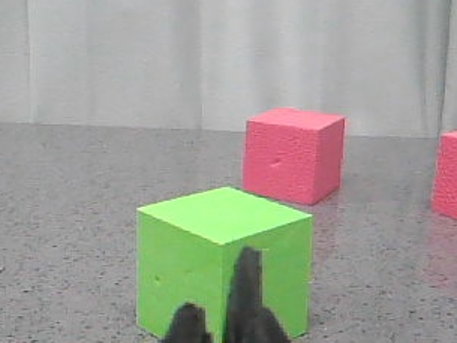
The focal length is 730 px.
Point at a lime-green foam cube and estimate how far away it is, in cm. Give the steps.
Location: (192, 235)
Endpoints: (138, 269), (309, 269)
Span in pixels = 309 - 138 = 171 px
Actual span ≈ 8.1 cm
Distance from the camera = focal length * actual span / span in pixels = 730 * 8.1 / 171 = 34.6 cm
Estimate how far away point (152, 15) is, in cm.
76.2
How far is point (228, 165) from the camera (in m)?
0.660
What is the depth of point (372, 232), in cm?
50.3
